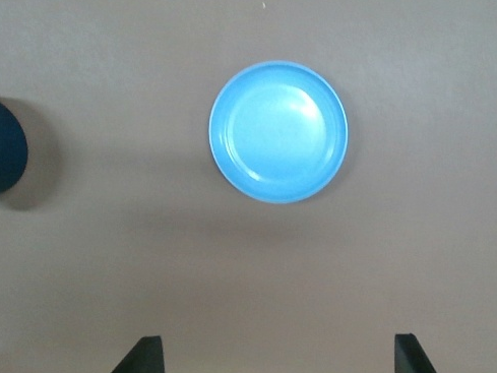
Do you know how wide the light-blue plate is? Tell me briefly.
About 7.8 in across.
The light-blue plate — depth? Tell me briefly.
Roughly 22.5 in from the viewpoint.
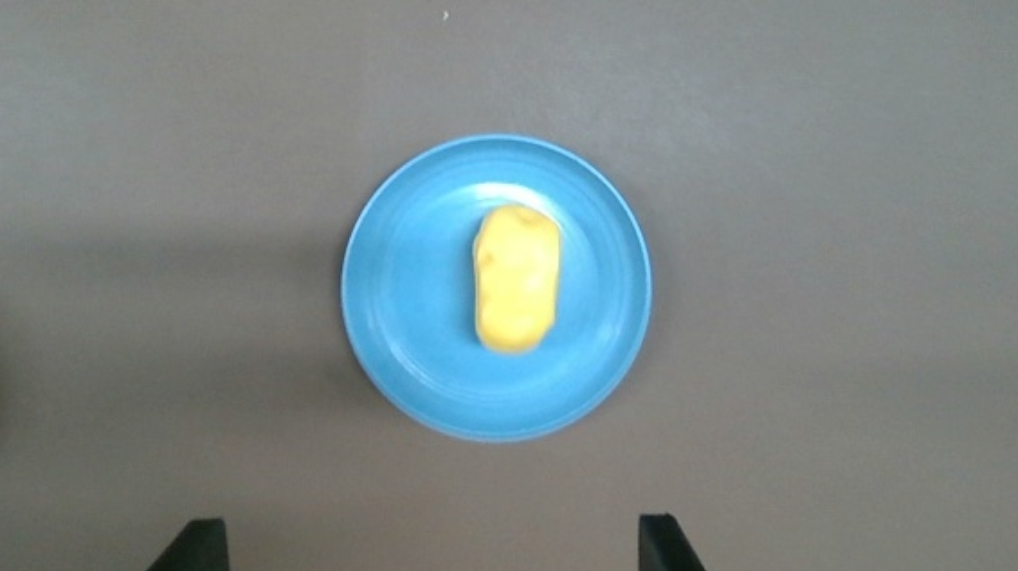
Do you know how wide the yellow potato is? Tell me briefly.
About 2.0 in across.
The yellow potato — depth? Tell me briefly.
Roughly 16.8 in from the viewpoint.
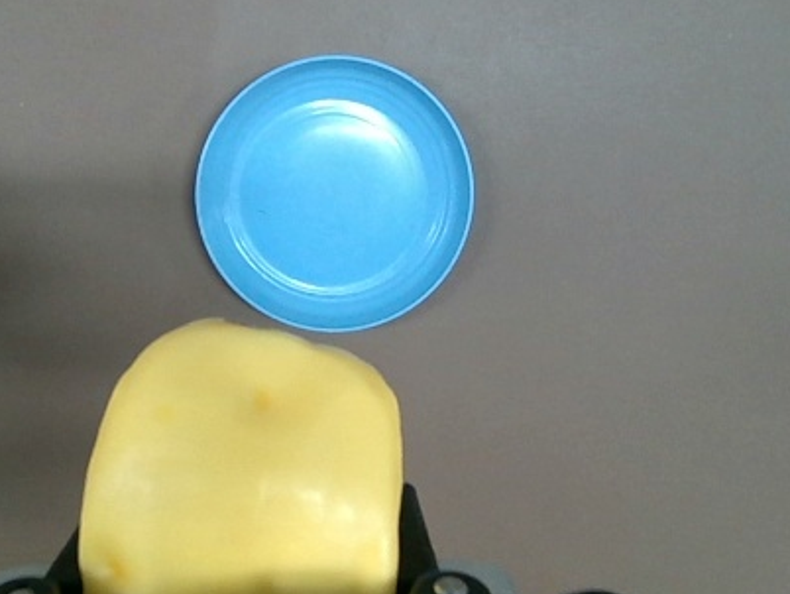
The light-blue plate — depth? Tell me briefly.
Roughly 21.9 in from the viewpoint.
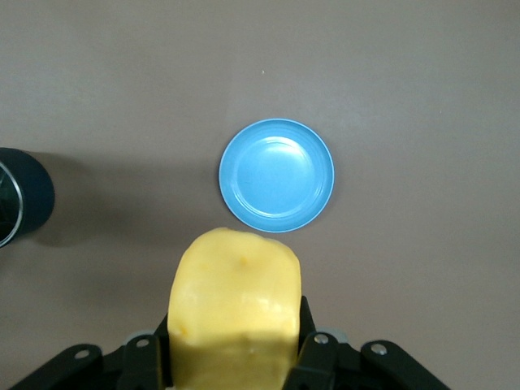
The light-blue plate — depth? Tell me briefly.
Roughly 21.9 in from the viewpoint.
